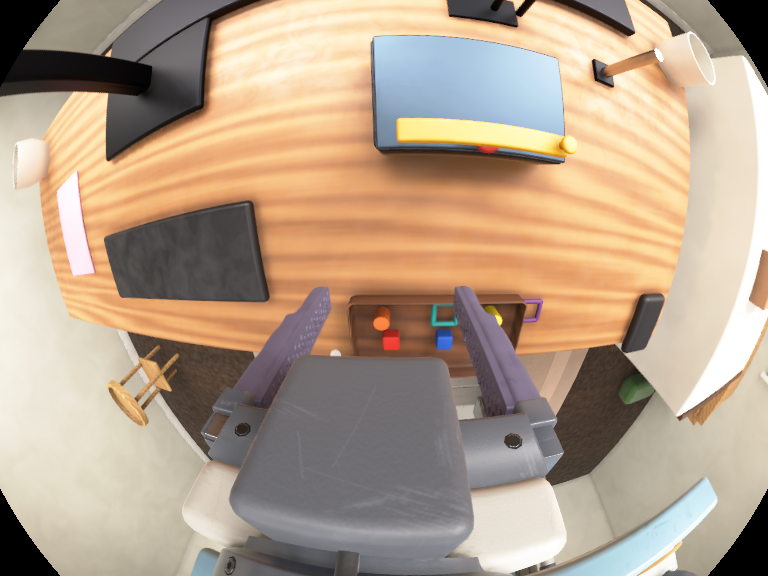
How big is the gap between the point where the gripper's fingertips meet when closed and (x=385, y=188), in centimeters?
19.9

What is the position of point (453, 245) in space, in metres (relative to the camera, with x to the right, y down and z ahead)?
(0.094, -0.057, 0.341)

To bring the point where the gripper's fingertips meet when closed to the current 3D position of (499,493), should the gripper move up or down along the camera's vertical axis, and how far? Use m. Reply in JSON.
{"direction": "down", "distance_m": 0.034}

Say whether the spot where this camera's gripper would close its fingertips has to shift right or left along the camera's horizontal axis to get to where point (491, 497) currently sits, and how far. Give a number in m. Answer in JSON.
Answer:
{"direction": "right", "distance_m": 0.016}

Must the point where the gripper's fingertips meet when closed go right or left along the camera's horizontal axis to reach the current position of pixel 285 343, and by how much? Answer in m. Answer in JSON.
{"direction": "left", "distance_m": 0.048}

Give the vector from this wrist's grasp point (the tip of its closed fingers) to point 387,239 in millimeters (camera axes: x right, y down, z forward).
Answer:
(0, -71, 176)

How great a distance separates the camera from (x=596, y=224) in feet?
1.002

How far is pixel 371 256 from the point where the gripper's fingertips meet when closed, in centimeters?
19.4

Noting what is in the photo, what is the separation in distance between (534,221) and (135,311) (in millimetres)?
860

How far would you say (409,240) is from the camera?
343mm

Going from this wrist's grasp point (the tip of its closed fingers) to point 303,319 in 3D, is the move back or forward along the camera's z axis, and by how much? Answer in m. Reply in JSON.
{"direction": "back", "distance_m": 0.040}

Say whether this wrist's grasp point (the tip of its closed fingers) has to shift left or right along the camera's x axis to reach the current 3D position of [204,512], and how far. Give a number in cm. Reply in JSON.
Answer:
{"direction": "left", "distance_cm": 4.2}

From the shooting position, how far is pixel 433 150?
0.790 ft

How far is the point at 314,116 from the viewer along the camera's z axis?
0.280 metres

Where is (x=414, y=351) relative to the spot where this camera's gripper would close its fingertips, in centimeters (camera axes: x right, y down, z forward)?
(4.5, 9.6, 24.4)

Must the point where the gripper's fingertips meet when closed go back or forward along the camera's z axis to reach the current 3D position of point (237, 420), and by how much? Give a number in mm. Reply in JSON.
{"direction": "back", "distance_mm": 112}

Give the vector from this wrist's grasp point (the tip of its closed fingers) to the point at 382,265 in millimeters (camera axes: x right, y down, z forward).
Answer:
(-7, -38, 191)

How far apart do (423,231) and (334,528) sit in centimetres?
33.7

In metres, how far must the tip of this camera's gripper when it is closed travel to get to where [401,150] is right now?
0.167

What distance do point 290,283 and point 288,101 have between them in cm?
26.6
